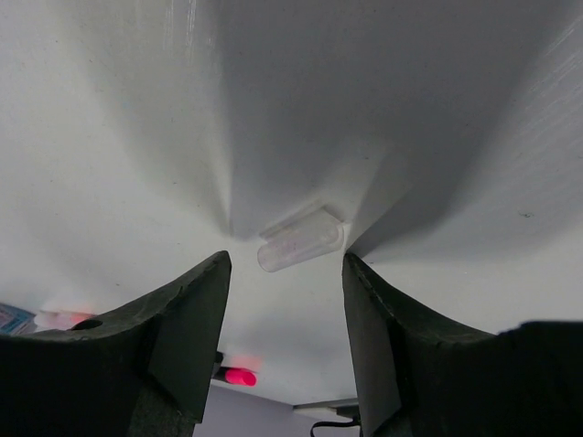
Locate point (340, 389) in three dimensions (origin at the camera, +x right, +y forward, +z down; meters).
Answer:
(0.058, 0.427, 0.205)

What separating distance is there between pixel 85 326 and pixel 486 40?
97 mm

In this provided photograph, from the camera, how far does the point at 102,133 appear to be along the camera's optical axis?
0.11m

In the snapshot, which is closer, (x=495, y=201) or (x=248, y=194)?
(x=495, y=201)

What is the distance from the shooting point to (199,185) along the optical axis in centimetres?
12.5

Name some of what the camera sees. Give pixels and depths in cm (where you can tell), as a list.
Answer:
- table (108, 182): 13.6 cm
- small clear cap (300, 239)

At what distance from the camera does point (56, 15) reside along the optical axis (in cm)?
8.0

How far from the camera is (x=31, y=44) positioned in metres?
0.09

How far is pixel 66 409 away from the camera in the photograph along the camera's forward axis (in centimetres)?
5.2

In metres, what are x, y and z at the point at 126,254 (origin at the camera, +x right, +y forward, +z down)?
(-0.089, 0.196, 0.020)

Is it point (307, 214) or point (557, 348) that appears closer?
point (557, 348)

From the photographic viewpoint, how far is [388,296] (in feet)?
0.32

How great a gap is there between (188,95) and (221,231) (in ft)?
0.23

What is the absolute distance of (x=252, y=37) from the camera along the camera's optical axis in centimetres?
7.4

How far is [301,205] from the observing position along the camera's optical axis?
0.399ft

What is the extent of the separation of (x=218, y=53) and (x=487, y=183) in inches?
2.96

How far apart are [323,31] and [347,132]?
0.03 meters

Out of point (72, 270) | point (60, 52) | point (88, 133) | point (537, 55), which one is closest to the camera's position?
point (537, 55)
